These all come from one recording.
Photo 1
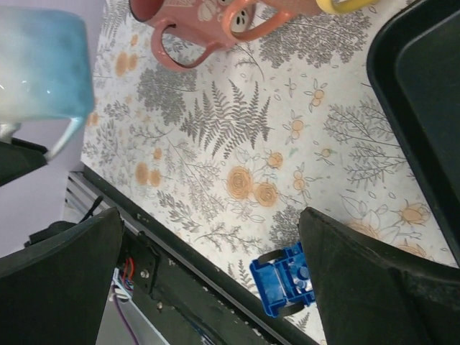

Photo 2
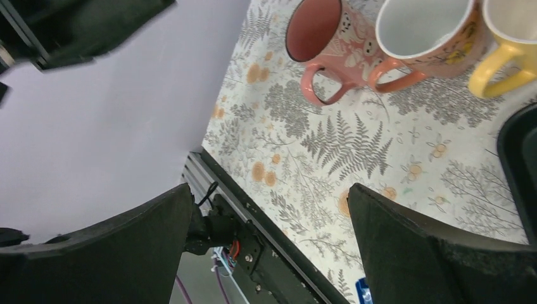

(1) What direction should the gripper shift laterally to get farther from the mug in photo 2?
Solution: Left.
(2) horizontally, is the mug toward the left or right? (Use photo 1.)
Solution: Left.
